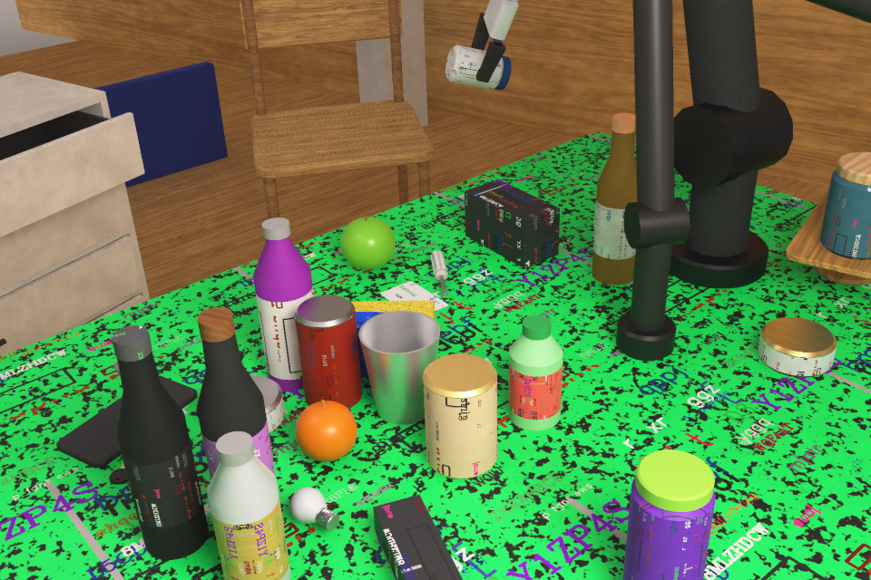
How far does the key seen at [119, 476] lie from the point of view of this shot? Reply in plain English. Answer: Relative to the camera, the key seen at [119, 476] sits at a depth of 0.98 metres.
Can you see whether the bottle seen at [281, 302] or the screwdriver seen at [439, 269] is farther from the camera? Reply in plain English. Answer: Given the bottle seen at [281, 302] and the screwdriver seen at [439, 269], the farther one from the lens is the screwdriver.
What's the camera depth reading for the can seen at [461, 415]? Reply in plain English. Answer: The distance between the lens and the can seen at [461, 415] is 0.92 metres.
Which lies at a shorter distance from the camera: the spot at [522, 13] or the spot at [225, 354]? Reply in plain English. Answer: Looking at the spot at [522, 13] and the spot at [225, 354], the camera sits closer to the spot at [225, 354].
